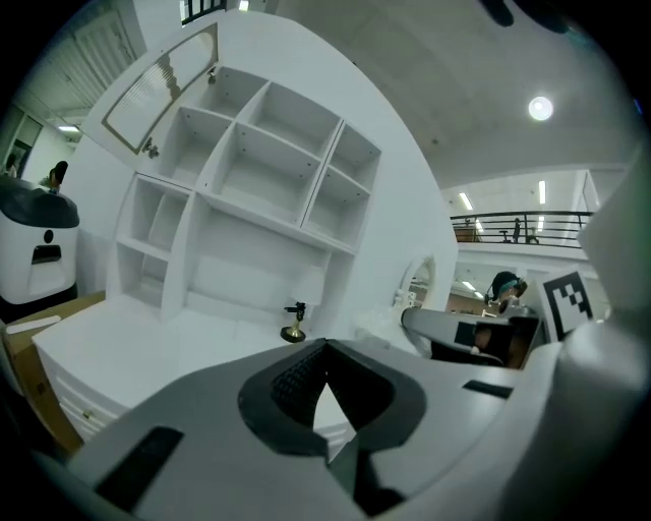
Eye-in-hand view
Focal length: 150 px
Estimate how far from the lens the small brass-footed lamp is. Answer in a sentence. If it isn't there, say 'N/A'.
Answer:
It's about 76.6 cm away.
From this vantage point, how far off is pixel (442, 187)? Tell me briefly.
Answer:
Maybe 360.2 cm.
Guess how far pixel (419, 153) is from the lens. Tell me briefly.
Answer:
About 137.3 cm.
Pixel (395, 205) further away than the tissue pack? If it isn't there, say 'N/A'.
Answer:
N/A
